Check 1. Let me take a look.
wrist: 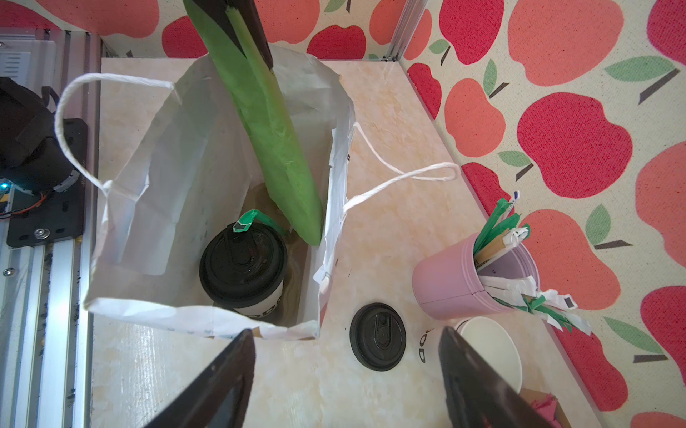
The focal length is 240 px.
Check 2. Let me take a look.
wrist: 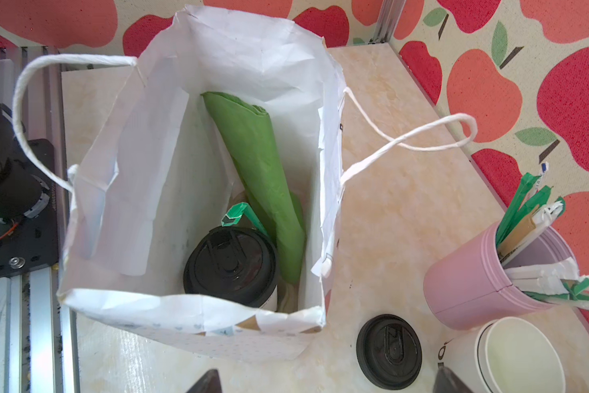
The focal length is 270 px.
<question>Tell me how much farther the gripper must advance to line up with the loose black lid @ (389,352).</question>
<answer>approx. 7.4 inches</answer>
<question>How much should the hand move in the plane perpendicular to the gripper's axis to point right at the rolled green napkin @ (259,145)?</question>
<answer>2.2 inches left, 1.7 inches up</answer>
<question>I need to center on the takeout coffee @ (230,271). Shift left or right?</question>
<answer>left</answer>
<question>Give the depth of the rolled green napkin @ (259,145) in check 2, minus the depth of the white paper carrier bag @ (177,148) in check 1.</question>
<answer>2.0 inches</answer>
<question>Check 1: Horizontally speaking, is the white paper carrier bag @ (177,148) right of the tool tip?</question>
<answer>no</answer>
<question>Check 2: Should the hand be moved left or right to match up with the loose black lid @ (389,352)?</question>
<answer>right</answer>
